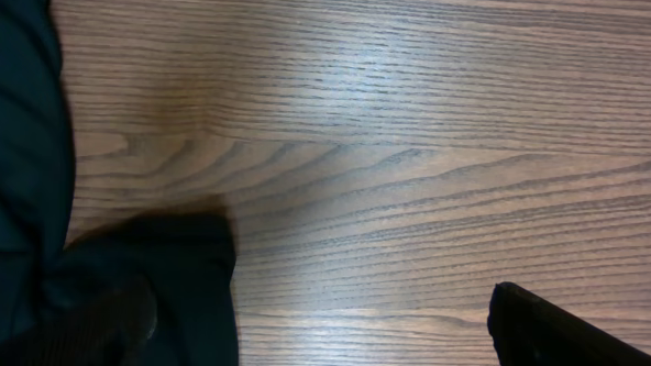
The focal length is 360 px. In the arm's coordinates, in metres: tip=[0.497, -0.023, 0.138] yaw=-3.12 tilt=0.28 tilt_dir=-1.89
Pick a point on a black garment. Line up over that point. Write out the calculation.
Black garment: pixel (33, 279)
Spot straight below the gripper: (299, 179)
Error right in the image ≈ -0.159 m
Error up in the image ≈ -0.056 m
Image right, in the arm's axes = (cos(yaw), sin(yaw)) = (cos(-3.12), sin(-3.12)) = (-1.000, -0.022)
Image up, in the arm's axes = (-sin(yaw), cos(yaw)) = (0.022, -1.000)
Move = error right * image right + error up * image up = -0.159 * (-1.000, -0.022) + (-0.056) * (0.022, -1.000) = (0.158, 0.059) m
New position = tip + move = (0.497, -0.023) + (0.158, 0.059) = (0.655, 0.036) m
Distance to move = sqrt(0.158^2 + 0.059^2) = 0.169 m
Lined up before moving (within 0.02 m)? 0.169 >= 0.02, so no
